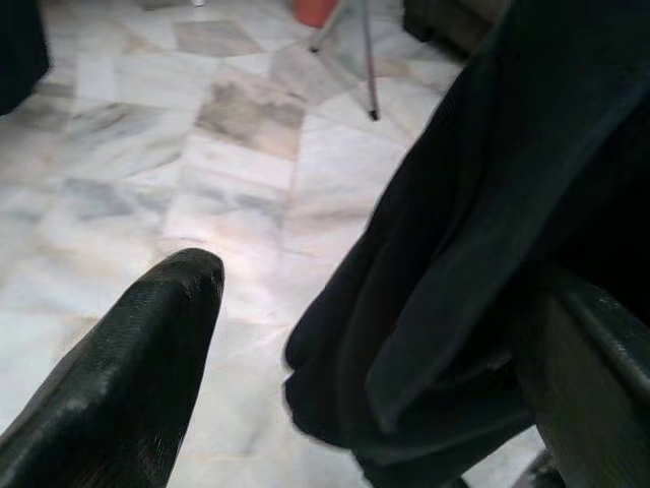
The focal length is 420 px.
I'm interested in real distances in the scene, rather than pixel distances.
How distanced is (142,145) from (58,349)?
0.530 meters

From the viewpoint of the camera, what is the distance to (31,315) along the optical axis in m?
0.766

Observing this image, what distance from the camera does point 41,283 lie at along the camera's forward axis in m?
0.800

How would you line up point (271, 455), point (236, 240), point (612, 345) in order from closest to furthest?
1. point (612, 345)
2. point (271, 455)
3. point (236, 240)

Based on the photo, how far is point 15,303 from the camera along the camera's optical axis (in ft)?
2.539

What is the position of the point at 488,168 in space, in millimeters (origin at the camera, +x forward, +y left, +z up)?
(87, -33, 16)

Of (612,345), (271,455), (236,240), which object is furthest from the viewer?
(236,240)

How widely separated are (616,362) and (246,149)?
3.560ft

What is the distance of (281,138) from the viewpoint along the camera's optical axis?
1123 millimetres

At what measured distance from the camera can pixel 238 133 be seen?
1110 millimetres

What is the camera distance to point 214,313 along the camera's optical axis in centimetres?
9.1

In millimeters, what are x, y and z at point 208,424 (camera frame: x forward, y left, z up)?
(698, 211, -308)

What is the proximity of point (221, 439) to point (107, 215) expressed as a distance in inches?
21.48

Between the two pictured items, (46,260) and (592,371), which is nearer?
(592,371)

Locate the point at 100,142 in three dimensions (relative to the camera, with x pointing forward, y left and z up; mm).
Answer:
(1016, 582, 257)

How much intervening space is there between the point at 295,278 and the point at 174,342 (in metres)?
0.818

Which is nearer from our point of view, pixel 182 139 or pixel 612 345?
pixel 612 345

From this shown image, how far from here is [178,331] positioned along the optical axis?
7.1 centimetres

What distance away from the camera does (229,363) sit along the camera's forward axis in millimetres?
762

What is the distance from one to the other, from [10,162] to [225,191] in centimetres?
50.0

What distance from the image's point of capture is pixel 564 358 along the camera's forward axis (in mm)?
72

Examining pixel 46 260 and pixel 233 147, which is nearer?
pixel 46 260
